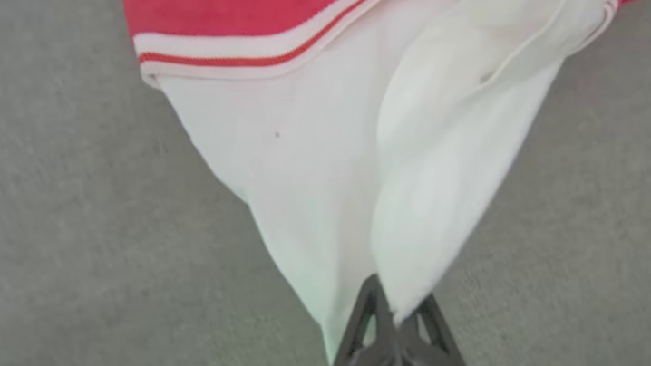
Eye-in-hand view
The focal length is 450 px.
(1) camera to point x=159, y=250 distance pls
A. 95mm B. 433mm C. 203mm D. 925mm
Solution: C.
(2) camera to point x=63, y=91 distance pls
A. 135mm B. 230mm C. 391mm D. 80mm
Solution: B.
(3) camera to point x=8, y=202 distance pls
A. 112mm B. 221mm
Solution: B.
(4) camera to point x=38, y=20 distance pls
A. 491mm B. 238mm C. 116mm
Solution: B.
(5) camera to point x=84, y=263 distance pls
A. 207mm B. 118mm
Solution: A.
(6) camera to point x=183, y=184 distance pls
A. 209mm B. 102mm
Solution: A.
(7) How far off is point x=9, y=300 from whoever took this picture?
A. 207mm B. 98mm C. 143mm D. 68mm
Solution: A.
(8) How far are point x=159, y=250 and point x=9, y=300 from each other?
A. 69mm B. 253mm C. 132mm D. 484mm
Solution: A.
